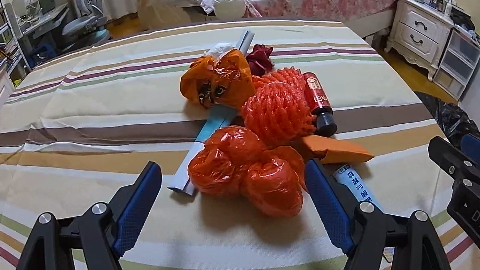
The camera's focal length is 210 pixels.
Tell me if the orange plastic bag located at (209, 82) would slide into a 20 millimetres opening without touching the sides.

no

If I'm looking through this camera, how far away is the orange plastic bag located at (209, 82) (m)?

about 0.198 metres

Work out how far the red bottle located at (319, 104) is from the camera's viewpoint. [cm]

about 18.3 centimetres

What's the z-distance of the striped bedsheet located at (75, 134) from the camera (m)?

about 0.198 metres

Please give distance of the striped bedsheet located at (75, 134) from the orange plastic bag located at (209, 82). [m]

about 0.169 metres

